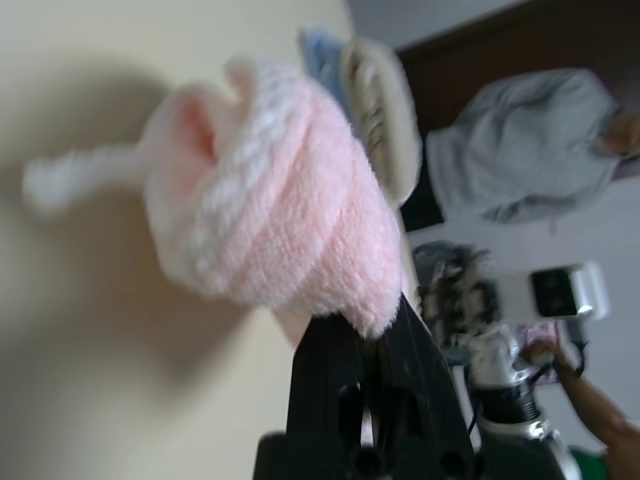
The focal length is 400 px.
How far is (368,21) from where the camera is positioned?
161.0 centimetres

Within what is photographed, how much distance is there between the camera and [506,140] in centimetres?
125.2

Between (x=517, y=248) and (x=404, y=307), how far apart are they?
1.693 meters

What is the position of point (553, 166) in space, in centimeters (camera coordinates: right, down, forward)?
(73.8, -24.3, 123.9)

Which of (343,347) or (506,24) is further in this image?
(506,24)

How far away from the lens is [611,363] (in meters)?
1.542

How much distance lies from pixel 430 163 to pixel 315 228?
4.432 feet

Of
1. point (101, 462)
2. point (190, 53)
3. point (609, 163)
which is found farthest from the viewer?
point (609, 163)

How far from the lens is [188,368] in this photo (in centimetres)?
17.0

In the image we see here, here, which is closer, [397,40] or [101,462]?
[101,462]

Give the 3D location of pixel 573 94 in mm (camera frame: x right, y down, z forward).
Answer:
(772, -454, 1191)

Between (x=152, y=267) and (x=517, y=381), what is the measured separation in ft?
1.351

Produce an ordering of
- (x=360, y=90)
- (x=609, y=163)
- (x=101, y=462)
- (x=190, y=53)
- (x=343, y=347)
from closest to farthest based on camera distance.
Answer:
(x=343, y=347), (x=101, y=462), (x=190, y=53), (x=360, y=90), (x=609, y=163)

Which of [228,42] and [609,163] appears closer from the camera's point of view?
[228,42]

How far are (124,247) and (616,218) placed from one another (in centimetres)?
175.9

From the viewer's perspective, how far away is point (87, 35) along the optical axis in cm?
15.5

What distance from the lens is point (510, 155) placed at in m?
1.257

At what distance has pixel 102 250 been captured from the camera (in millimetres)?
141

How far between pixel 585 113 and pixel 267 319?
1.338m

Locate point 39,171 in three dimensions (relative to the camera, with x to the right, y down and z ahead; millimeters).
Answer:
(-85, -22, 119)

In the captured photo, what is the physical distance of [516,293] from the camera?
0.346 metres

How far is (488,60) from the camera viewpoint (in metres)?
1.427

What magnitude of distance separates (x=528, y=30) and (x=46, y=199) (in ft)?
5.432
